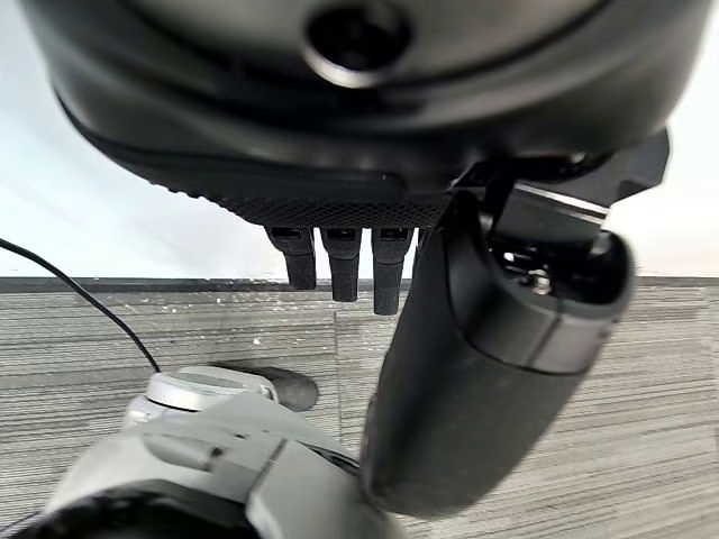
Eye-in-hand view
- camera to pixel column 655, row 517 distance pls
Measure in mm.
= 644
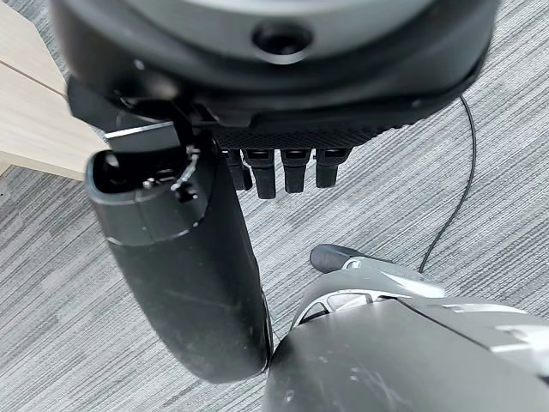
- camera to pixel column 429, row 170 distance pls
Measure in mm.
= 528
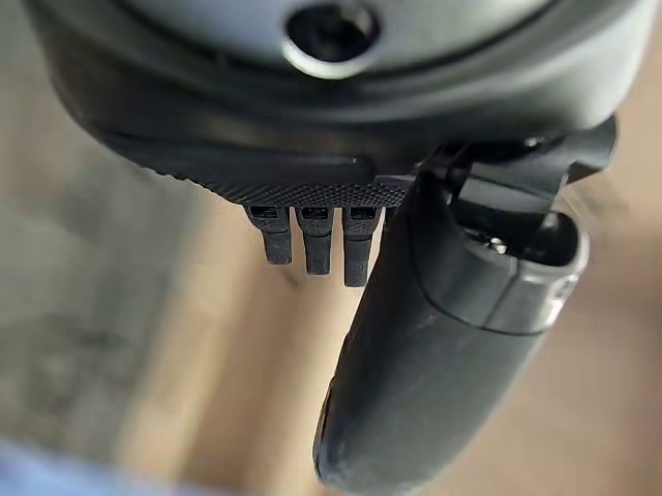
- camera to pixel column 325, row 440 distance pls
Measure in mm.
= 87
